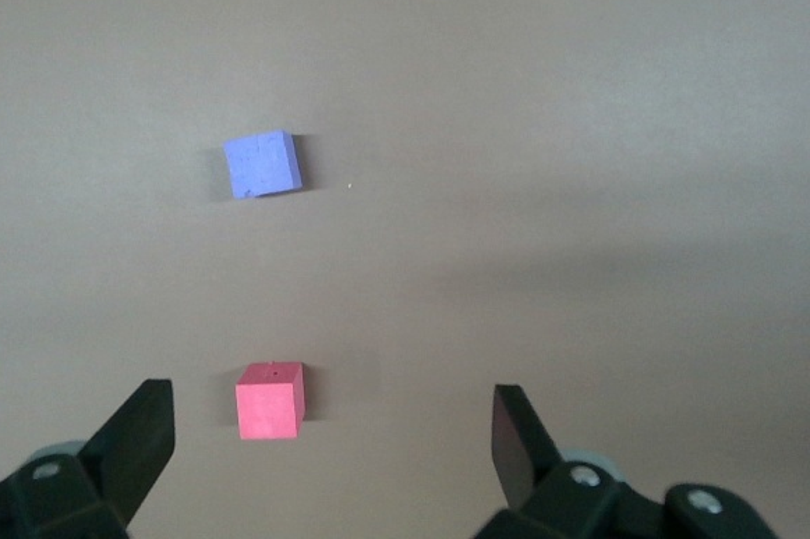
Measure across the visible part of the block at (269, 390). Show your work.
Actual span ≈ 7.9 cm
Edges: (268, 362), (271, 437)
Span in the image = √((271 - 268)² + (437 - 362)²) = 75 px
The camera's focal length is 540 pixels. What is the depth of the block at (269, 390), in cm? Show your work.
Depth = focal length × actual span / span in the image = 540 × 7.9 / 75 = 56.9 cm
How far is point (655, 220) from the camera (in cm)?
58.5
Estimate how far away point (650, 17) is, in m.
0.57
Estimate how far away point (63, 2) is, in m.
0.58
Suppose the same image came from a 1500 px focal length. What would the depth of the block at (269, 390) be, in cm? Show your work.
Depth = focal length × actual span / span in the image = 1500 × 7.9 / 75 = 158.0 cm
